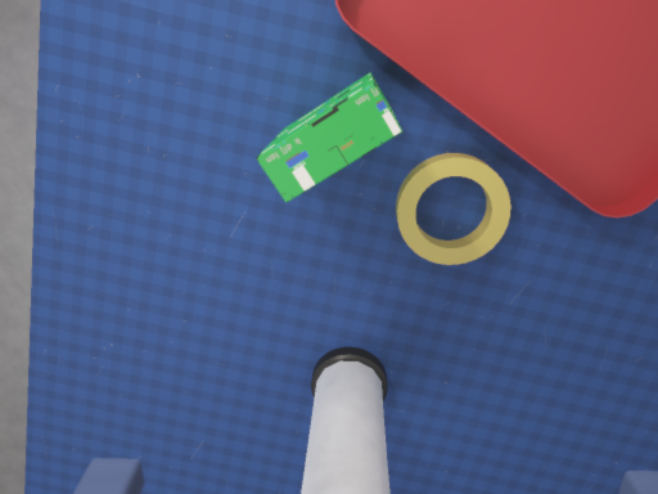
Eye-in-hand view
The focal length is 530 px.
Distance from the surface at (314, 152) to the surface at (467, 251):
9.1 in
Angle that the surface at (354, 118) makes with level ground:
0 deg
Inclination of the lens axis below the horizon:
69 deg
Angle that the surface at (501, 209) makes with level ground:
0 deg
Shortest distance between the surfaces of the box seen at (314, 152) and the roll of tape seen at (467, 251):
2.5 in
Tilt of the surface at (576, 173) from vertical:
90 deg
